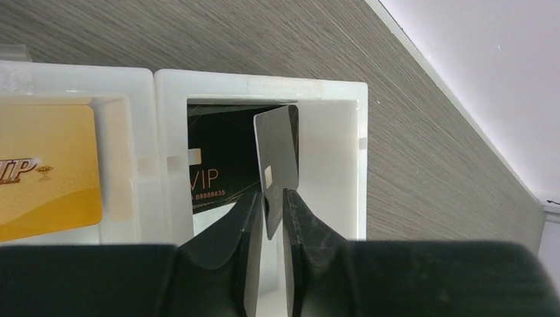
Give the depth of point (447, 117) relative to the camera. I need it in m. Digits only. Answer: 0.412
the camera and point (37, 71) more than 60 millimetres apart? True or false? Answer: True
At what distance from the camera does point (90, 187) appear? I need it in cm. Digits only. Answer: 14.7
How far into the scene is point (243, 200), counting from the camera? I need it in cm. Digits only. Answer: 12.7
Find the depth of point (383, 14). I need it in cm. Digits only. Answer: 31.5
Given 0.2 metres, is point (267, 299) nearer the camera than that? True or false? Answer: False
